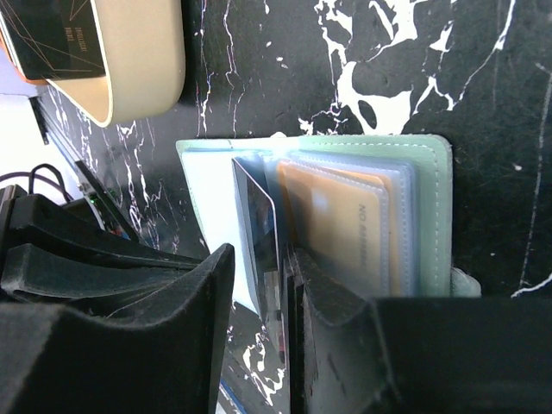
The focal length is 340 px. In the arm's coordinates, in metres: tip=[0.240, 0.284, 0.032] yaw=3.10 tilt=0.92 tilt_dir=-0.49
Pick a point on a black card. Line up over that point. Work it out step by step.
Black card: at (53, 34)
Going straight down, the gripper lands at: (269, 242)
Offset right in the image ≈ -0.189 m
Offset up in the image ≈ 0.076 m
Image right, in the arm's axes = (cos(yaw), sin(yaw)) = (cos(3.10), sin(3.10)) = (-0.999, 0.042)
Image up, in the arm's axes = (-sin(yaw), cos(yaw)) = (-0.042, -0.999)
Move = offset right · image right + offset up · image up = -0.189 · (-0.999, 0.042) + 0.076 · (-0.042, -0.999) = (0.186, -0.084) m
Target = tip + move = (0.240, 0.284) + (0.186, -0.084) = (0.426, 0.200) m
Length of the move = √(0.186² + (-0.084)²) = 0.204 m
Already lined up (within 0.02 m)? 0.204 ≥ 0.02, so no
